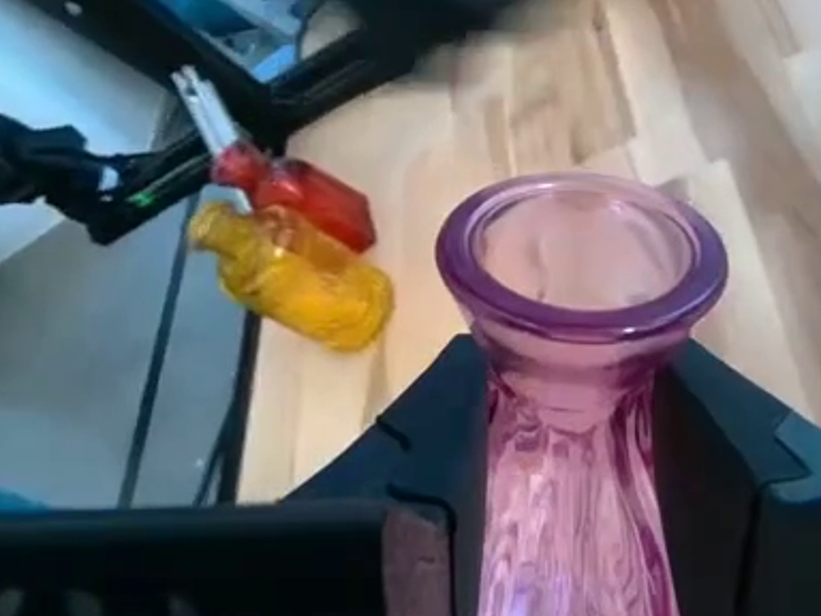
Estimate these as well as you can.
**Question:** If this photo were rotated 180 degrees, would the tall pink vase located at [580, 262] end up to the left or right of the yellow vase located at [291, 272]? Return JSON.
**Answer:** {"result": "left"}

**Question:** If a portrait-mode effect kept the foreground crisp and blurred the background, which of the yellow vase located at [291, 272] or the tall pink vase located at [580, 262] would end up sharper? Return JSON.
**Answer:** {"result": "the tall pink vase"}

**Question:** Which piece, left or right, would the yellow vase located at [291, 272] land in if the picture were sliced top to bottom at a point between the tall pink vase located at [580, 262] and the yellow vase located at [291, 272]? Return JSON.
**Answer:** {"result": "left"}

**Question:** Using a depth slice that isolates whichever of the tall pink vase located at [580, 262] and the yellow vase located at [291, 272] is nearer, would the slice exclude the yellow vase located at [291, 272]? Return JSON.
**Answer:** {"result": "yes"}

